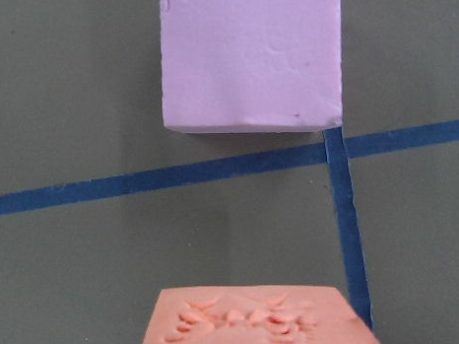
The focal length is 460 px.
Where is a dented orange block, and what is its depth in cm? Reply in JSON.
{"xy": [265, 341], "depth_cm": 11.9}
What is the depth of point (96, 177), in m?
0.22
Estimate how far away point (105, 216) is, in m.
0.22
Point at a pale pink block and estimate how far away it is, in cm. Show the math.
Position in the image: (252, 18)
Endpoints: (162, 43), (340, 40)
Span in the image = √((340 − 162)² + (43 − 40)²) = 178 px
True span ≈ 6.1 cm
Depth = focal length × true span ÷ span in the image = 460 × 6.1 ÷ 178 = 15.8 cm
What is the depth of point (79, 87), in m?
0.22
